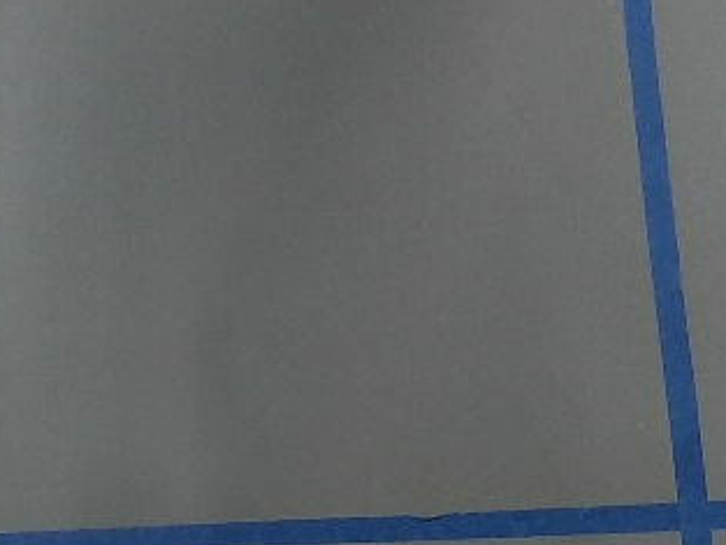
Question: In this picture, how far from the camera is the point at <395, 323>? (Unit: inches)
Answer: Around 16.9 inches.

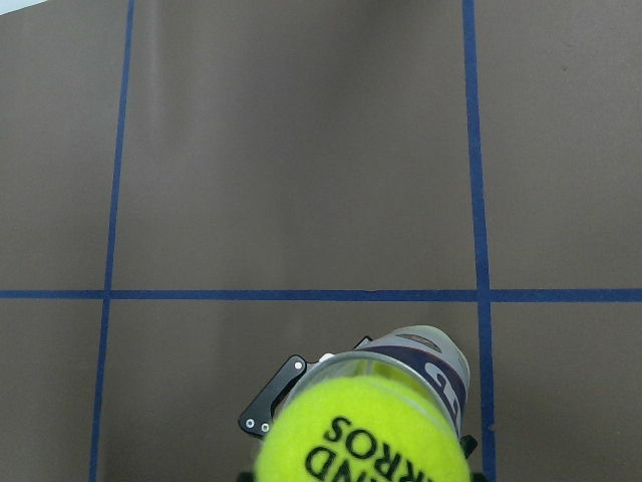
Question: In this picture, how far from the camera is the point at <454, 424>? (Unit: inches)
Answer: Around 8.1 inches.

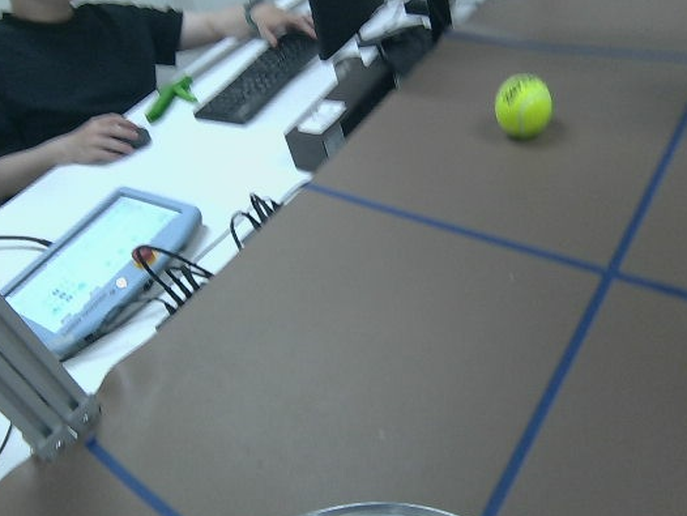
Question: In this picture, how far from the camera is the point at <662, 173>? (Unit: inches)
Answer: Around 24.5 inches.

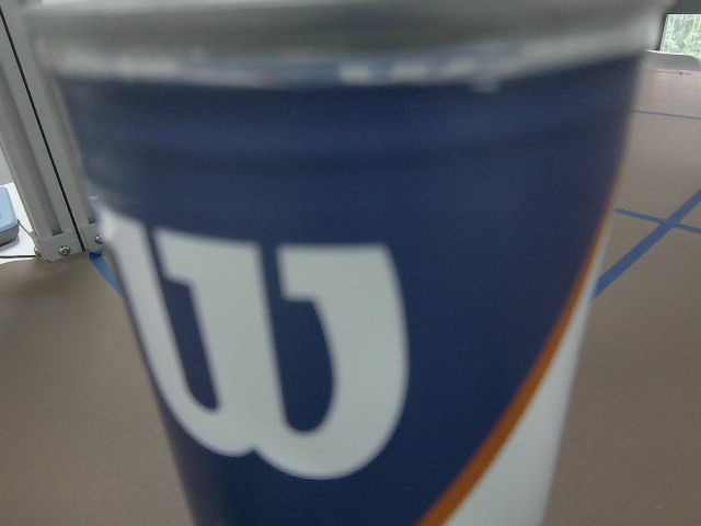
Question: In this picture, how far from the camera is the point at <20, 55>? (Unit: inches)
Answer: Around 15.8 inches.

